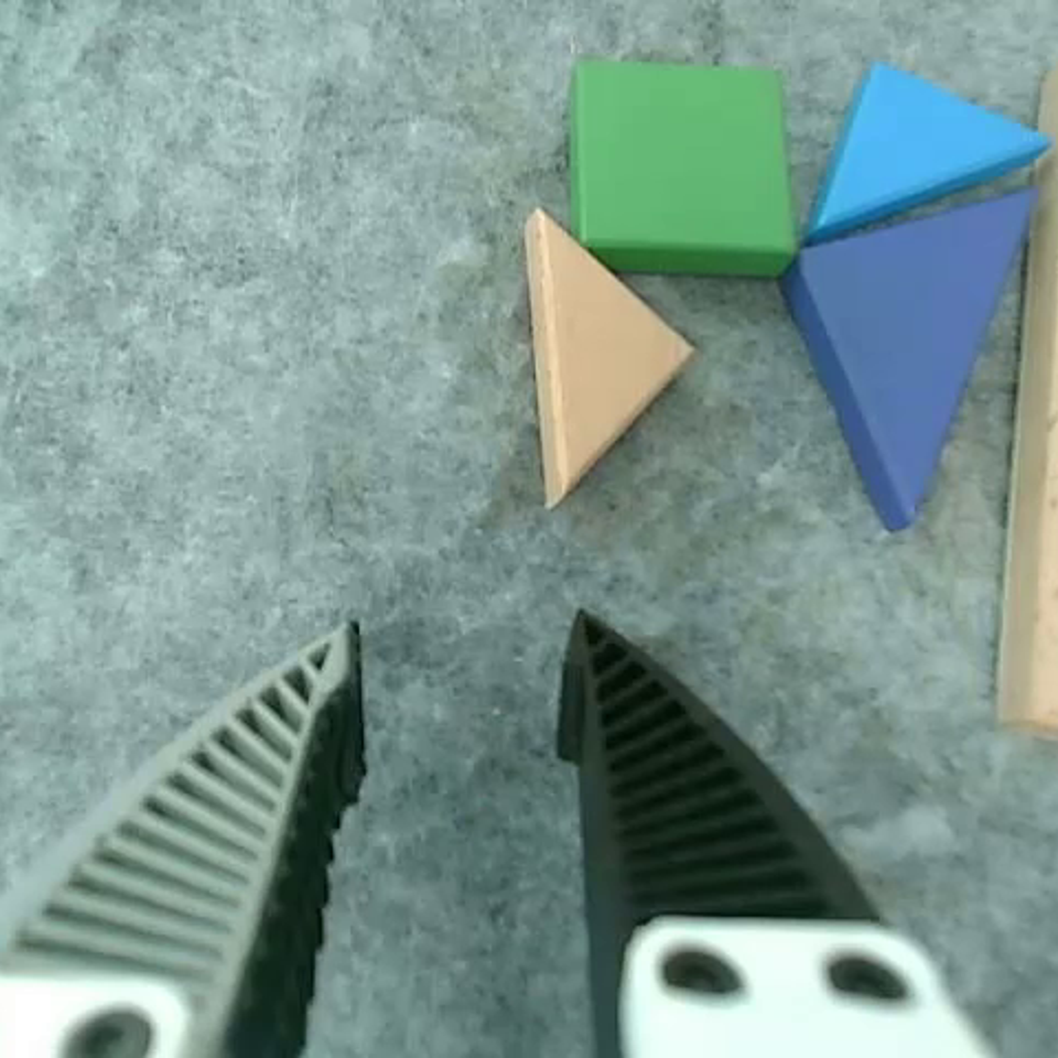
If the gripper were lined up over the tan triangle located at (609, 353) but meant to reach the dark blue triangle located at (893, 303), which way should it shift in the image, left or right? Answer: right
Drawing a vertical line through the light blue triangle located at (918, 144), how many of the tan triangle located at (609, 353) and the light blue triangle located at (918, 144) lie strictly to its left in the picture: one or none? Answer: one
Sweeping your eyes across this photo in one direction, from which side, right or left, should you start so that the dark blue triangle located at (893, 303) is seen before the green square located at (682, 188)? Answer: right
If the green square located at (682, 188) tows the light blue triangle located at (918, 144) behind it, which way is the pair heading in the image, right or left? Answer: left
